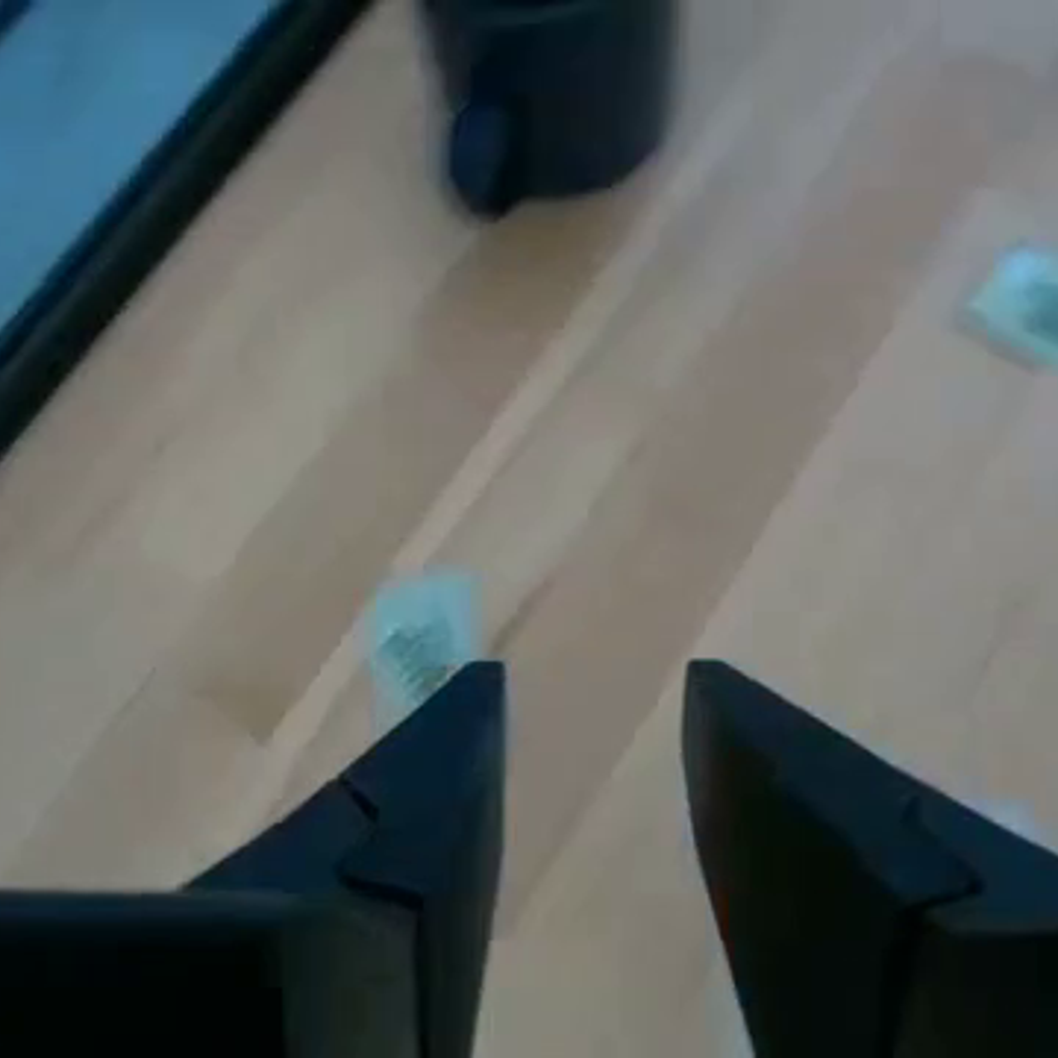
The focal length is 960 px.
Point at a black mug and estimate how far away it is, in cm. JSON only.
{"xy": [559, 63], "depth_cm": 28.0}
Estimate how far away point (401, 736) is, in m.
0.08
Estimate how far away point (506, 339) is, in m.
0.33
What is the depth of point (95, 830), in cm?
29.3
